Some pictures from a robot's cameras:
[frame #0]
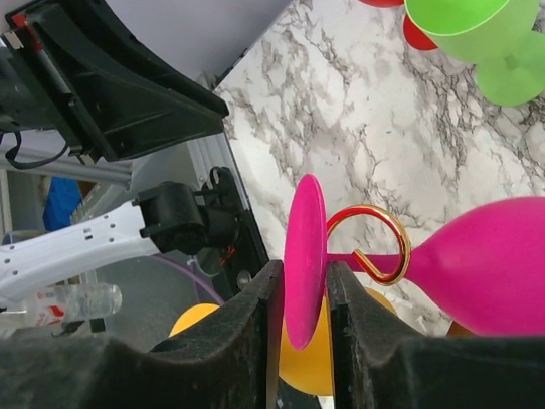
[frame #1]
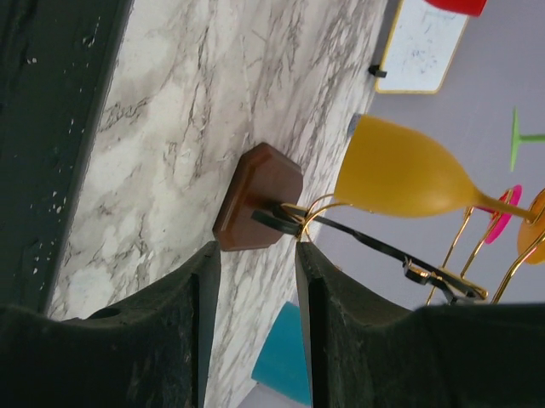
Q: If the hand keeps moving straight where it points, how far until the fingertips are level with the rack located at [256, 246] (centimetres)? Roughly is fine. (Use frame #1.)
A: 17 centimeters
